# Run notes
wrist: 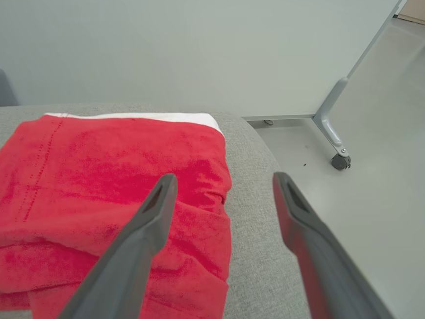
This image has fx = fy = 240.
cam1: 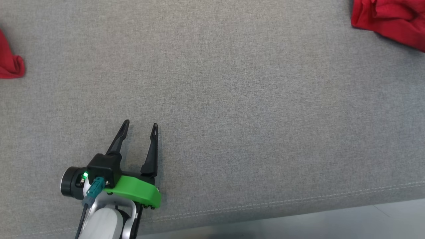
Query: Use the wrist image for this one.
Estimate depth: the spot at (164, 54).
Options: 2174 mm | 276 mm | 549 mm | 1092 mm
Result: 549 mm
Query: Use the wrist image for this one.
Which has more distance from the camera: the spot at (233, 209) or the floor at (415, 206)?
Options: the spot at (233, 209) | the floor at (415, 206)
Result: the floor at (415, 206)
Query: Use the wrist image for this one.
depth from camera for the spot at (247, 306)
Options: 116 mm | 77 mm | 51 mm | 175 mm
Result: 175 mm
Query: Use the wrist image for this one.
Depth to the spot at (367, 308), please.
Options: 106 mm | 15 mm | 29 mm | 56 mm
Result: 56 mm
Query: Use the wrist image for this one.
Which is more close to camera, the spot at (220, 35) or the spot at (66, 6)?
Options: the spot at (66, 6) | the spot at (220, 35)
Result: the spot at (66, 6)
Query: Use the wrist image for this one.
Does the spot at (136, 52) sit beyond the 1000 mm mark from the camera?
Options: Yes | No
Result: No
